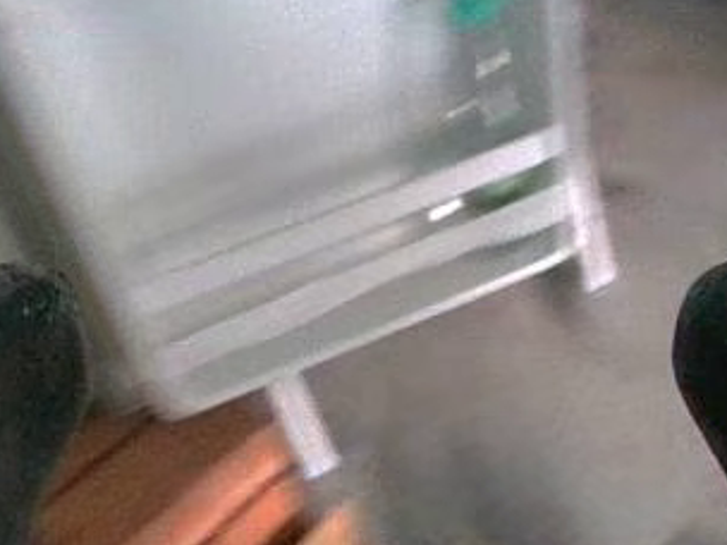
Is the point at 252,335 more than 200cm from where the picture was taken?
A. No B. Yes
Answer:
A
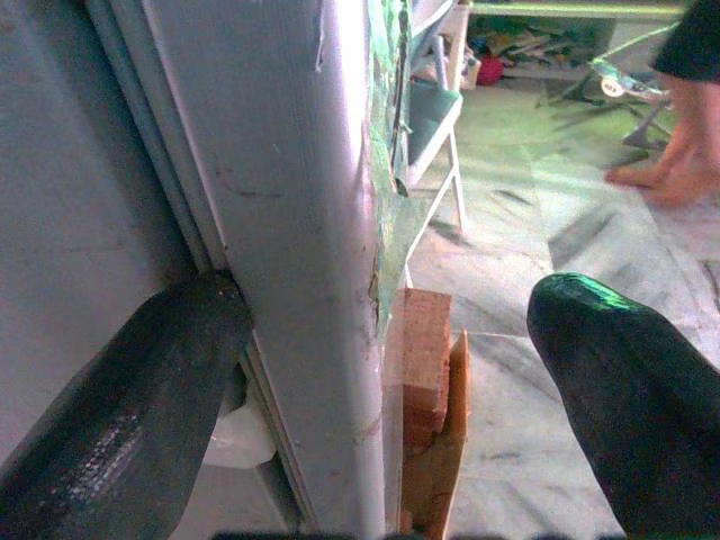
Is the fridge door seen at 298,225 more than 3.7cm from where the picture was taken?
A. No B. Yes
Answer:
B
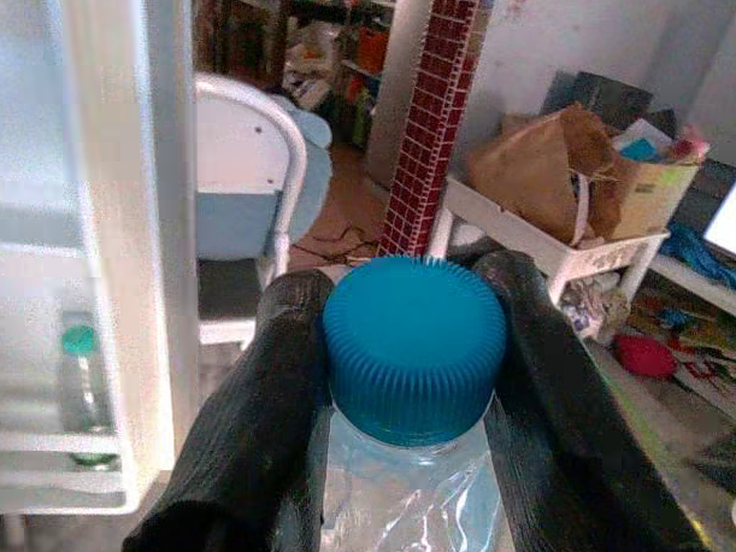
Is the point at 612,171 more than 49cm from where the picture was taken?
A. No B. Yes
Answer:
B
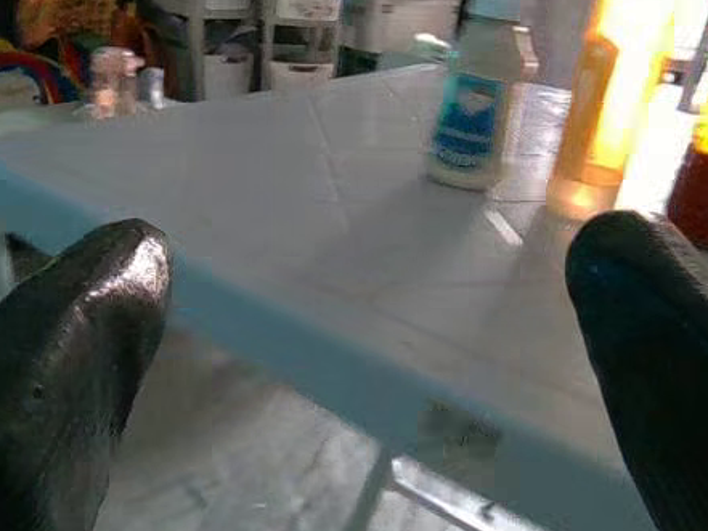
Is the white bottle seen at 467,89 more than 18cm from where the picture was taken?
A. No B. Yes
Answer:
B
